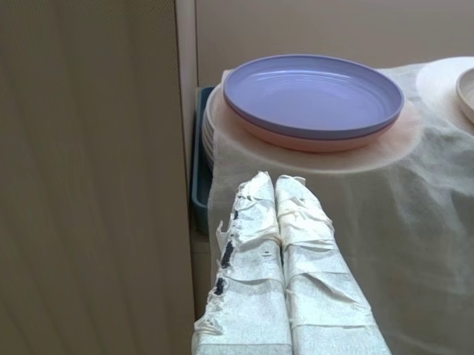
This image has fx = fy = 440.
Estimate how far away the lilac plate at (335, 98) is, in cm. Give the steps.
Actual size ~ 19.2 cm
Opposite edges: (224, 92), (403, 102)
Size in the image = sqrt((403 - 224)**2 + (102 - 92)**2) = 179 px
Distance = focal length * actual size / size in the image = 440 * 19.2 / 179 = 47.2 cm
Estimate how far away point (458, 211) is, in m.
0.44
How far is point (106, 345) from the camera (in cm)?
52.1
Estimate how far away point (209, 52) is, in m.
0.68
